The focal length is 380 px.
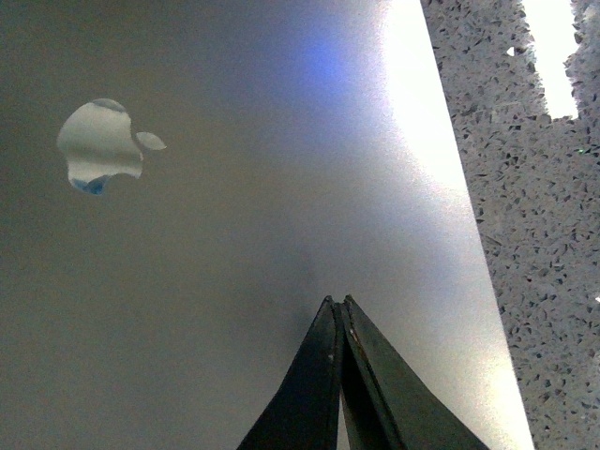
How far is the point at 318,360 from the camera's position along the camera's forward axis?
0.073 m

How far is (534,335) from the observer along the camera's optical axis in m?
0.117

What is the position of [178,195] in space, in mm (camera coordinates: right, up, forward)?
(-39, 11, 119)

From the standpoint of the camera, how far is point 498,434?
0.373 ft

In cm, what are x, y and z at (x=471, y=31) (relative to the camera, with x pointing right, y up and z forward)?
(5.3, 6.1, 11.4)

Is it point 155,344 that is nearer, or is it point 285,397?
point 285,397

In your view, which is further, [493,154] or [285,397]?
[493,154]

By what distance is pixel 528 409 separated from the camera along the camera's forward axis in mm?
117

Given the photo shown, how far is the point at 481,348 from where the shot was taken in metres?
0.112

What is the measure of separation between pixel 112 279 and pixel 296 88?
8.8 cm

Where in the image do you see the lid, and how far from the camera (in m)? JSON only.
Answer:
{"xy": [233, 235], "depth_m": 0.116}

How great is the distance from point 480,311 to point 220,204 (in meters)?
0.085

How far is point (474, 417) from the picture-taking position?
0.371 ft

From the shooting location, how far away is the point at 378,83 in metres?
0.109

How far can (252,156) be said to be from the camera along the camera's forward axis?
0.114 meters

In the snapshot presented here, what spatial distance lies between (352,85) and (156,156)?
6.5 centimetres

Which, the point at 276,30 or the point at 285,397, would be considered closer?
the point at 285,397
